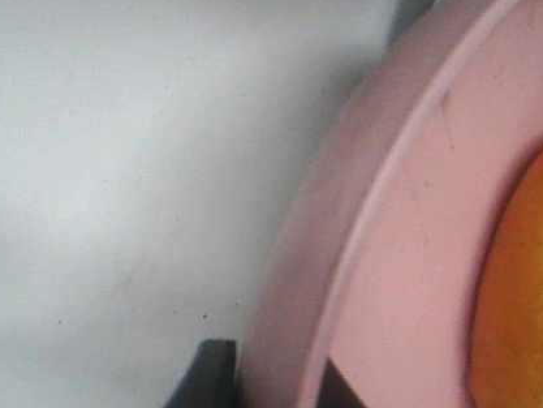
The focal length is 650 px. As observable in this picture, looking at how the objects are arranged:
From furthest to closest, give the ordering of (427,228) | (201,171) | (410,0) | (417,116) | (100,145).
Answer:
(410,0), (201,171), (100,145), (427,228), (417,116)

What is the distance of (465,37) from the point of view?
0.094m

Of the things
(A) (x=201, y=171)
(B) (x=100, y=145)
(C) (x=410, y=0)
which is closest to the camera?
(B) (x=100, y=145)

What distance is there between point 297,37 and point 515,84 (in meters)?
0.088

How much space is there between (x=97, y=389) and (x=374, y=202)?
0.481ft

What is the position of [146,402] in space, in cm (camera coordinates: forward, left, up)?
(21.5, 4.2, -6.6)

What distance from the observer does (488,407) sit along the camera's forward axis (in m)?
0.154

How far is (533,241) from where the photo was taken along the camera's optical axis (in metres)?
0.149

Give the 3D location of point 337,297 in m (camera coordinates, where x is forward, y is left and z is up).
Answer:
(0.086, -0.009, -0.012)

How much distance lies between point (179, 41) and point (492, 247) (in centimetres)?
10.8

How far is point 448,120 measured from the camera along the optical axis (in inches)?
5.58

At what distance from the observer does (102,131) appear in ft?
0.620

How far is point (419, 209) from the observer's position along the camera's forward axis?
14.3cm

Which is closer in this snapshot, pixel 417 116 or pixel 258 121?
pixel 417 116

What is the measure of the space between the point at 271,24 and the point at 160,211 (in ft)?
0.231

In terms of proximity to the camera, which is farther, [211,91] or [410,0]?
[410,0]

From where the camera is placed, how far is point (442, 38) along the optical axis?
0.099 m

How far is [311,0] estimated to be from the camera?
0.718 ft

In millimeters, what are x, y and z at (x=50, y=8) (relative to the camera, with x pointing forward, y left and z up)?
(175, 59, 52)

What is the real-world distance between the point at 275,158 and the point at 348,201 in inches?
5.28

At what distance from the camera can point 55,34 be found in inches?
6.95

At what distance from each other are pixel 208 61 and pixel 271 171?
4.4cm

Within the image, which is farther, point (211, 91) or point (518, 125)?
point (211, 91)
